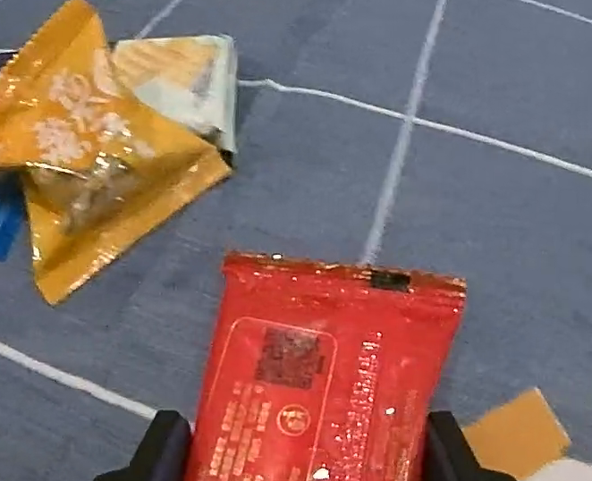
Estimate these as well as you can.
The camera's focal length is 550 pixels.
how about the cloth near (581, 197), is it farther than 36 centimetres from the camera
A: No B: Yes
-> A
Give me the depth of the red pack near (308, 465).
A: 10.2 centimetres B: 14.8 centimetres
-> A
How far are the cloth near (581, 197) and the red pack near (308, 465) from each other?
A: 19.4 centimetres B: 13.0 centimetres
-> B
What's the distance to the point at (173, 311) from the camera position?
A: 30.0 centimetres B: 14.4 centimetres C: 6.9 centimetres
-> B
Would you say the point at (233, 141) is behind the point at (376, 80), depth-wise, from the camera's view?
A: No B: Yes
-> A
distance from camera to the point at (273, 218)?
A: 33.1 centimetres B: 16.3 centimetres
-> B
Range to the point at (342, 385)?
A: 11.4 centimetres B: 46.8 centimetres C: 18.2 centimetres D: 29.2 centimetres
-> A
